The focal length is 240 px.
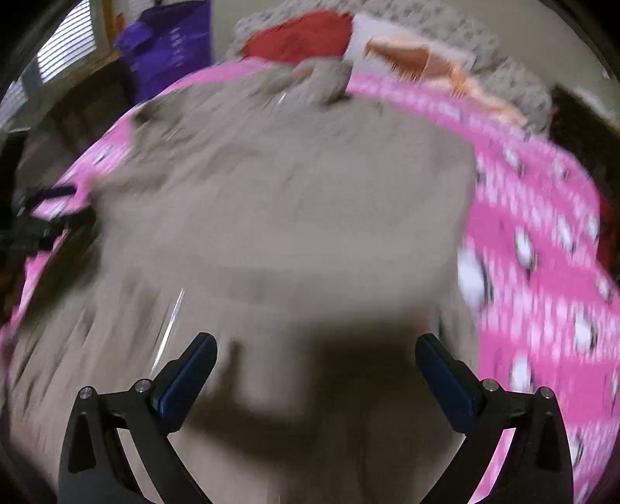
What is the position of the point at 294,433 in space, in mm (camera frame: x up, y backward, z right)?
(-97, -113, -11)

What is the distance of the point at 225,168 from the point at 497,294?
0.27 meters

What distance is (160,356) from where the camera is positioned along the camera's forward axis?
0.431 feet

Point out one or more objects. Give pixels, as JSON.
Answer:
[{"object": "orange garment", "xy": [411, 58]}]

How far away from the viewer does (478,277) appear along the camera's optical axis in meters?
0.17

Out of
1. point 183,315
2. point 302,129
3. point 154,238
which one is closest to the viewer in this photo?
point 183,315

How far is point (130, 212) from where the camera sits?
18.9 centimetres

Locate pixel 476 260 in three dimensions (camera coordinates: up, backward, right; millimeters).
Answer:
(4, -170, 138)

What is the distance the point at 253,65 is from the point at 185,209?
16.53 inches

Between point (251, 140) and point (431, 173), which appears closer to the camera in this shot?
point (431, 173)

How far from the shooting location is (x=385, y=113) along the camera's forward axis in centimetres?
20.2

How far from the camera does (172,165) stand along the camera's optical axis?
0.21m

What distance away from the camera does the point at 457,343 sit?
123mm

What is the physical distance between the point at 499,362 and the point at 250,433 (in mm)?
193

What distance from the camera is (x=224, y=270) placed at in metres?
0.16

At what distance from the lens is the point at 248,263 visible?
165 millimetres

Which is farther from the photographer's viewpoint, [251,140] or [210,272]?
[251,140]

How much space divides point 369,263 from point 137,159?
0.29 meters
